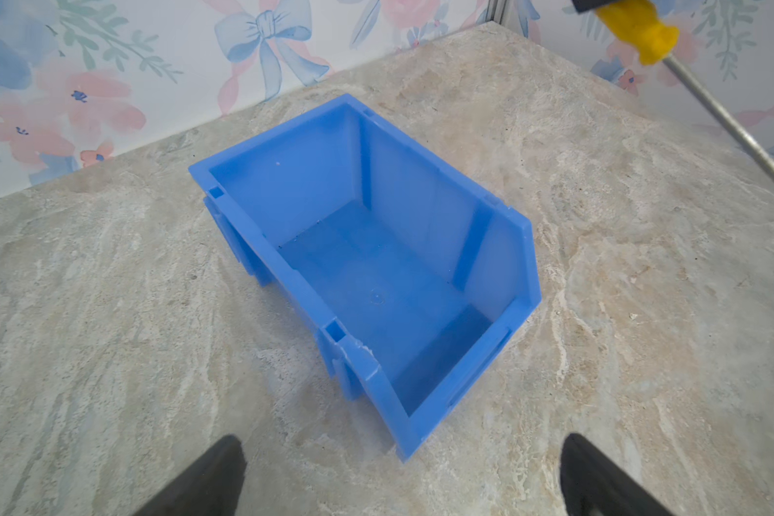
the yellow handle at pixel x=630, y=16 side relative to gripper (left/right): right
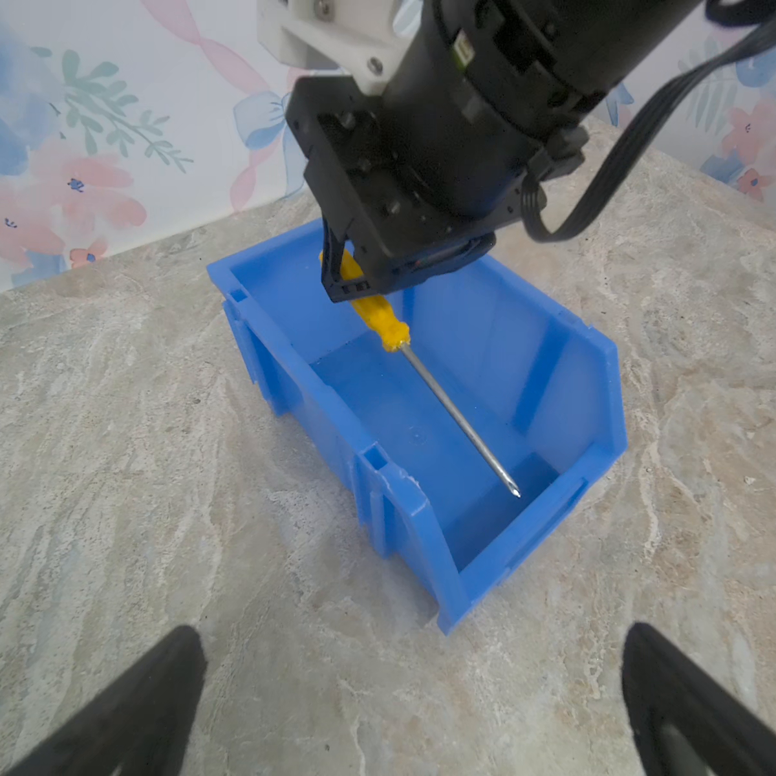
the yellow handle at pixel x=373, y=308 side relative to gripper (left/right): left
